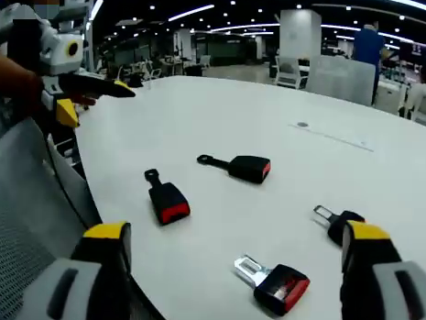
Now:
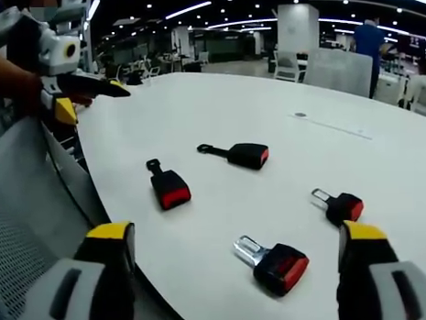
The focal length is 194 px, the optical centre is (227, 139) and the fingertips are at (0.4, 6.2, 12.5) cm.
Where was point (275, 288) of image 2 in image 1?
[275, 308]
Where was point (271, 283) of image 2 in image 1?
[271, 304]
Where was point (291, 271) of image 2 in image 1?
[292, 293]
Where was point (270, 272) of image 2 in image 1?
[270, 293]
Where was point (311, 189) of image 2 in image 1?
[314, 206]
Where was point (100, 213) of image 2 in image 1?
[97, 222]
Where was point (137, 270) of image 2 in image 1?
[134, 284]
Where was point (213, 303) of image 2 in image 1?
out of view
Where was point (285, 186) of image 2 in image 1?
[286, 201]
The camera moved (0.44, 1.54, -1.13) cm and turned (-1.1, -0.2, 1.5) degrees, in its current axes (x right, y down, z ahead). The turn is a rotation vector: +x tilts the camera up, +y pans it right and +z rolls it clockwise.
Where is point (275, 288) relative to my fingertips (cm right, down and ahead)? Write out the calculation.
Match in image 1: (275, 308)
Lens distortion: too large to triangulate
Estimated depth ≈ 14.6 cm
Right of the camera ≈ 4.7 cm
Down from the camera ≈ 14.8 cm
From the fingertips = (right, down, depth) - fingertips = (4.7, 14.8, 14.6) - (0.4, 6.2, 12.5) = (4.3, 8.6, 2.1) cm
Would closing now pinch that exact spot? no
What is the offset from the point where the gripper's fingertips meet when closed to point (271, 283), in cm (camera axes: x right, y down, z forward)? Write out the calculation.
Match in image 1: (271, 304)
Lens distortion: too large to triangulate
Estimated depth ≈ 14.8 cm
Right of the camera ≈ 4.3 cm
Down from the camera ≈ 14.2 cm
From the fingertips = (right, down, depth) - fingertips = (4.3, 14.2, 14.8) - (0.4, 6.2, 12.5) = (3.9, 8.0, 2.3) cm
Would closing now pinch that exact spot? no
